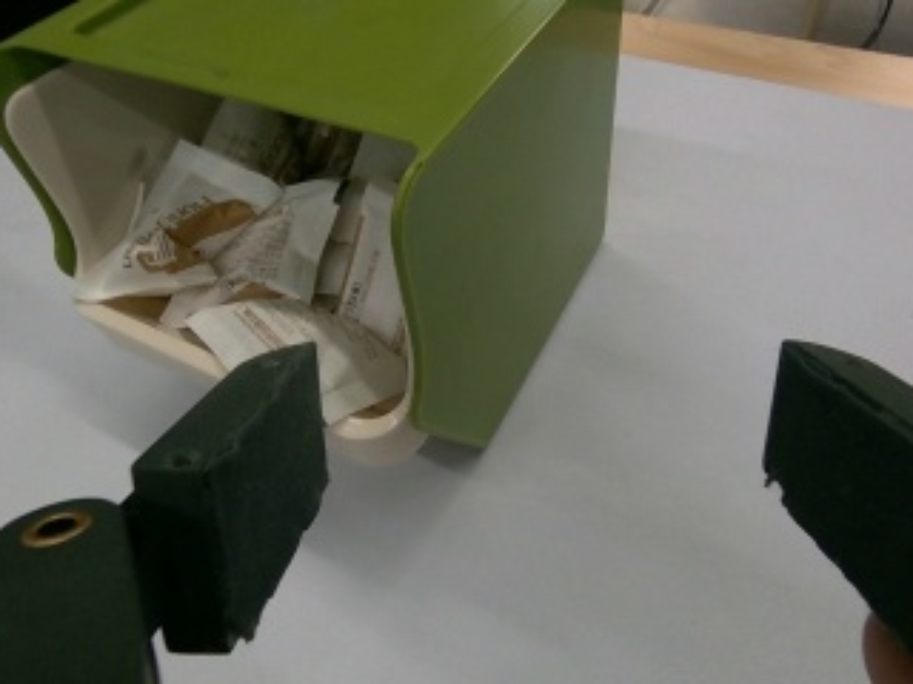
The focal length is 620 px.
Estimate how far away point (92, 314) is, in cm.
19.5
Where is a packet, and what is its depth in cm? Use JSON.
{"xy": [209, 195], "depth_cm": 20.6}
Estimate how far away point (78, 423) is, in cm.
24.8
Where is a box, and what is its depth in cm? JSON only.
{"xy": [472, 81], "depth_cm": 13.7}
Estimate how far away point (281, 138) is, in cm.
23.4
